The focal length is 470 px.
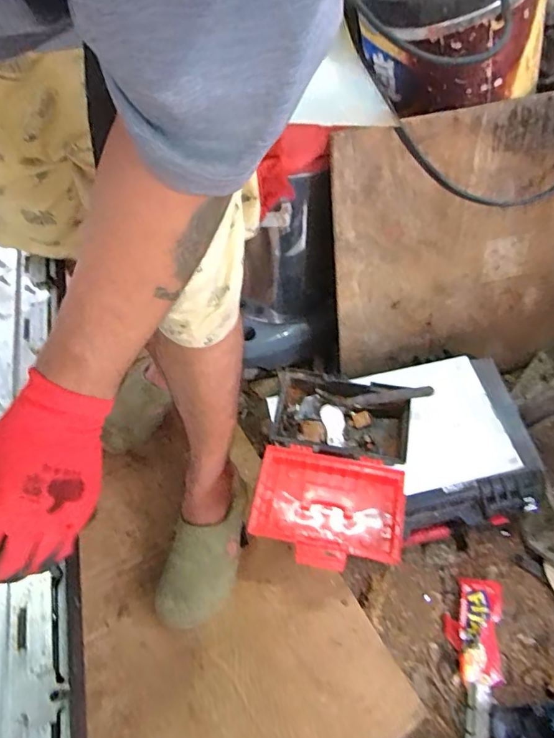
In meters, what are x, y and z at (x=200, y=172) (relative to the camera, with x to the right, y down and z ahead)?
(-0.042, -0.109, 0.261)

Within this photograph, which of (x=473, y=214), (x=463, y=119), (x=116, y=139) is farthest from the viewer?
(x=473, y=214)

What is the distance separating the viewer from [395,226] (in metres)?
0.722

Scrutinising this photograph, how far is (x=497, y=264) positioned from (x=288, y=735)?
0.775 meters

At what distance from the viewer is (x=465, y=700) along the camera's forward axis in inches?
26.23

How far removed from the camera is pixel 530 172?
28.72 inches

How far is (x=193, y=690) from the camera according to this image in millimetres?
643

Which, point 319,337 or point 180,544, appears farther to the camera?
point 319,337

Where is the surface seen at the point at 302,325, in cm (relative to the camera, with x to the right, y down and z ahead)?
(5.1, -8.6, 92.8)

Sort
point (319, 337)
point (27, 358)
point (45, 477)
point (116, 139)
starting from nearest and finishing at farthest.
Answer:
point (116, 139)
point (45, 477)
point (27, 358)
point (319, 337)

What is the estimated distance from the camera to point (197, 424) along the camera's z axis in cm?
63.4

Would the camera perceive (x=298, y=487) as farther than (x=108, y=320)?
Yes

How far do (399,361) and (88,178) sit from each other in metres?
0.625

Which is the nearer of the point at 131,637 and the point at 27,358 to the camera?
the point at 27,358

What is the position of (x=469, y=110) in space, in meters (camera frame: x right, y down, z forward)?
(0.263, -0.353, 0.647)

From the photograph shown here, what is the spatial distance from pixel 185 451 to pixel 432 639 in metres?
0.521

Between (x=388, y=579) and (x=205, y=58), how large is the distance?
75.5 cm

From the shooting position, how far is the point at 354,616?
697mm

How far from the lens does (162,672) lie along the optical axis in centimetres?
65.8

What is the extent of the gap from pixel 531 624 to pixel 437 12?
86.6cm

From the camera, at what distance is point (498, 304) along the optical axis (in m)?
0.858

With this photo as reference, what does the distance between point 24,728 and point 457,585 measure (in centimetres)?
62.8

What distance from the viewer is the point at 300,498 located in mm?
676
